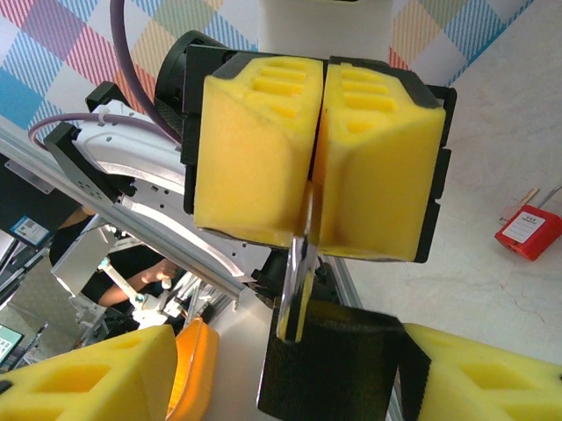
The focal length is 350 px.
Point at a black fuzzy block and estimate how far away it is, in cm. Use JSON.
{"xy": [338, 364], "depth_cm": 7.9}
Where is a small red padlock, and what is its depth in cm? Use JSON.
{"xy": [529, 230], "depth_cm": 32.9}
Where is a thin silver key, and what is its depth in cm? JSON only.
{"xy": [297, 289], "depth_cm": 6.5}
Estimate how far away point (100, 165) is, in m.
0.345
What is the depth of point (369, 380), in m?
0.080
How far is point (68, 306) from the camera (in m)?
3.522
